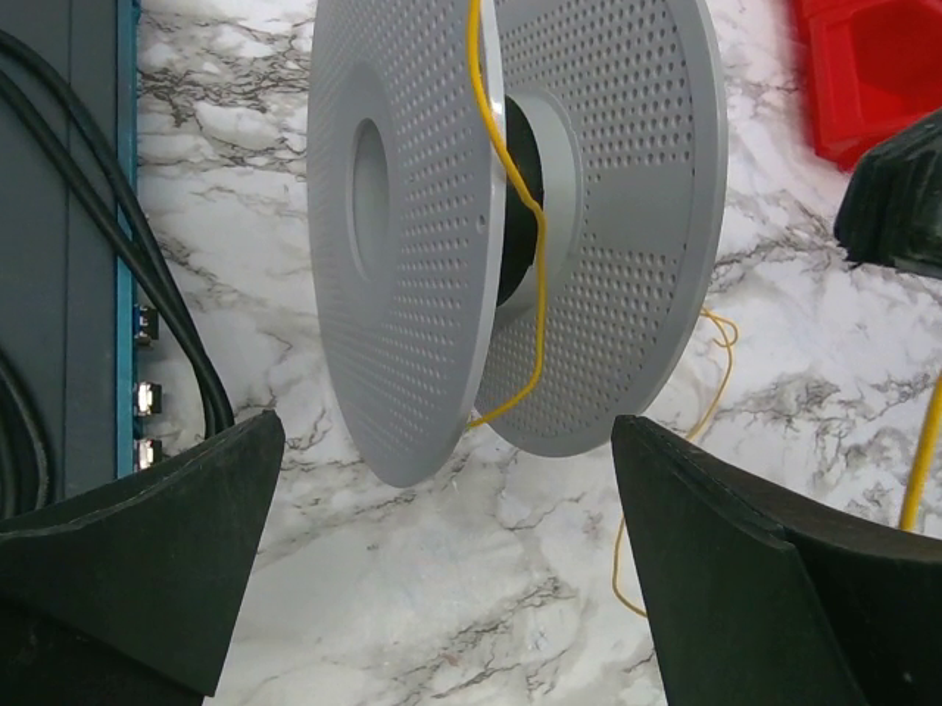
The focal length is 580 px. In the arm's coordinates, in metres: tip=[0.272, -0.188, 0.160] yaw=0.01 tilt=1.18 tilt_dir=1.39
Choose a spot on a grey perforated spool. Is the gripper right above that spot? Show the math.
Grey perforated spool: at (442, 221)
Where the gripper would land: (446, 433)
Offset right in the picture ≈ -0.012 m
Offset up in the picture ≈ 0.047 m
Picture right, in the arm's axes = (cos(yaw), sin(yaw)) = (cos(0.01), sin(0.01)) = (1.000, 0.010)
Picture up, in the arm's axes = (-sin(yaw), cos(yaw)) = (-0.010, 1.000)
Move = offset right × picture right + offset up × picture up = -0.012 × (1.000, 0.010) + 0.047 × (-0.010, 1.000) = (-0.012, 0.047) m
New position = tip + move = (0.272, -0.188) + (-0.012, 0.047) = (0.260, -0.141) m
Length of the move = √((-0.012)² + 0.047²) = 0.049 m
Lined up (within 0.02 m)? 0.049 ≥ 0.02, so no
